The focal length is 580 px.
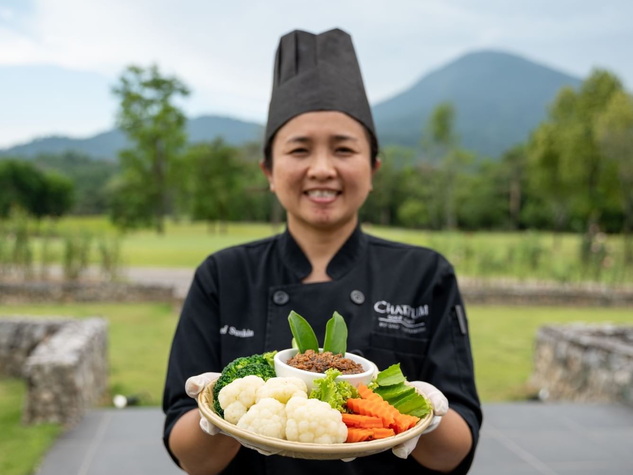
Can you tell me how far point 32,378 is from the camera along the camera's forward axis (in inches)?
167

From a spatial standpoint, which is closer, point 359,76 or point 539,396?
point 359,76

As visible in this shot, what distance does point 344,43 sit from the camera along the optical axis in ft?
5.14

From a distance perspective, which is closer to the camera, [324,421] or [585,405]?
[324,421]

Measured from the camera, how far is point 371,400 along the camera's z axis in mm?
1001

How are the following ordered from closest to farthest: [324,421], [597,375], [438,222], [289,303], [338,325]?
[324,421]
[338,325]
[289,303]
[597,375]
[438,222]

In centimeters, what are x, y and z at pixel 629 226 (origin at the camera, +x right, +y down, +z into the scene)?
(1014, -37, 1871)

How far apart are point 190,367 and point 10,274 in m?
11.4

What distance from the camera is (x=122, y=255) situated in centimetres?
1509

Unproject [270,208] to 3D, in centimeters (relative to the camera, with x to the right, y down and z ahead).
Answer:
(-315, -197, 3907)

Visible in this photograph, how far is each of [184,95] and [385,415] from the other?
114 ft

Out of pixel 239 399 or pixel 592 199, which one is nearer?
pixel 239 399

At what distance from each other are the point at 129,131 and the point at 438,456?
1362 inches

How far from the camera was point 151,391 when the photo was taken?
5416 mm

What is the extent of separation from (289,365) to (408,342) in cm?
42

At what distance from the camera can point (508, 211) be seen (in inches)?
1633

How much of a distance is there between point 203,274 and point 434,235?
20040mm

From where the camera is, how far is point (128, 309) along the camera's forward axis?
9.60 m

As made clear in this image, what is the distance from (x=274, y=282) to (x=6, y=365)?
5553 millimetres

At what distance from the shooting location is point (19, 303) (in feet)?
33.0

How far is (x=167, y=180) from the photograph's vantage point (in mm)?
35003

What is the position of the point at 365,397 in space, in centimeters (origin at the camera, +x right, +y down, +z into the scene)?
(9, 28, 102)

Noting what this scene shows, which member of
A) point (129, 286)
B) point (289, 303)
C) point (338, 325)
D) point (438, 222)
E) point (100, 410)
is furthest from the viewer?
point (438, 222)
